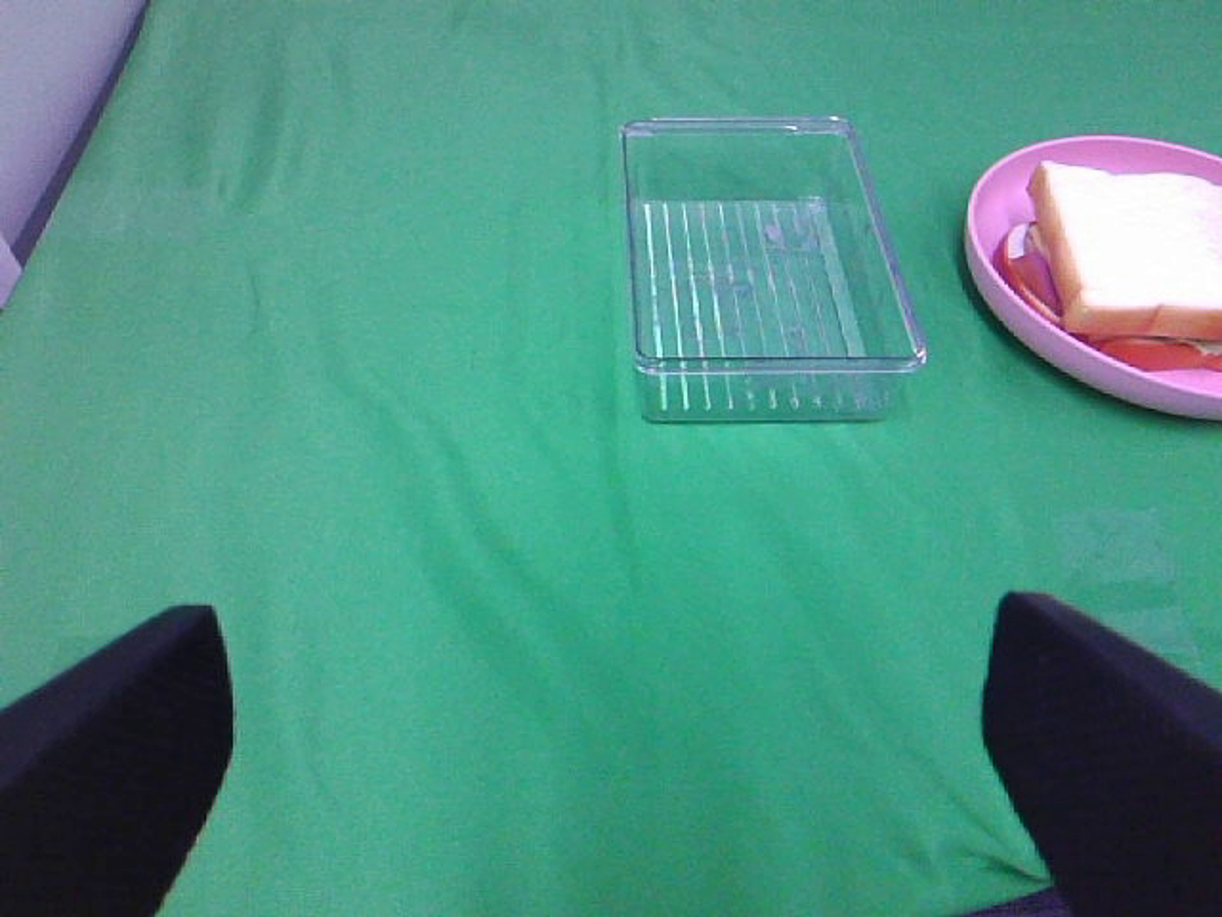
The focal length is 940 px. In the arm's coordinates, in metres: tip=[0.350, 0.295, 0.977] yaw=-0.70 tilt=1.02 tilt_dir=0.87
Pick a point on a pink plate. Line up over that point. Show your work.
Pink plate: at (1190, 392)
Spot straight below the gripper: below the image
Gap right in the image ~ 0.279 m
Gap up in the image ~ 0.234 m
Image right, in the arm's axes = (cos(yaw), sin(yaw)) = (cos(-0.70), sin(-0.70)) = (0.765, -0.644)
Image up, in the arm's axes = (-sin(yaw), cos(yaw)) = (0.644, 0.765)
Move = gap right * image right + gap up * image up = 0.279 * (0.765, -0.644) + 0.234 * (0.644, 0.765) = (0.364, -0.001) m
New position = tip + move = (0.350, 0.295) + (0.364, -0.001) = (0.714, 0.294) m
Distance to move = sqrt(0.364**2 + (-0.001)**2) = 0.364 m
Lined up before the move (within 0.02 m)? 0.364 >= 0.02, so no
